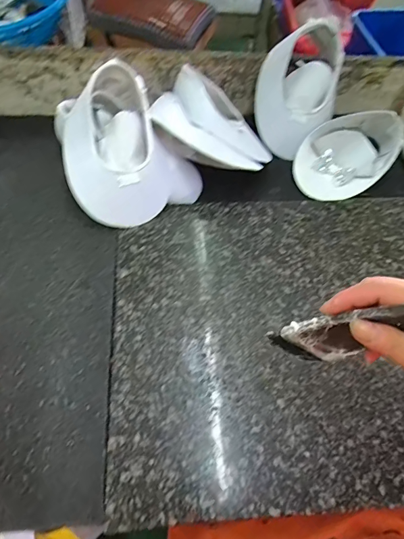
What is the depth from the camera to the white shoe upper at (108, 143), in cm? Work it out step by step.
Edge pixels: (98, 68), (145, 223)
Actual size across the view ≈ 19.3 cm
Size in the image = √((145 − 98)² + (223 − 68)²) = 162 px
Focal length ≈ 390 px
Distance = focal length × actual size / size in the image = 390 × 19.3 / 162 = 46.5 cm
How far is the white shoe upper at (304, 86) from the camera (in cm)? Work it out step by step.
Edge pixels: (312, 18), (283, 160)
Actual size across the view ≈ 20.7 cm
Size in the image = √((312 − 283)² + (160 − 18)²) = 145 px
Distance = focal length × actual size / size in the image = 390 × 20.7 / 145 = 55.7 cm
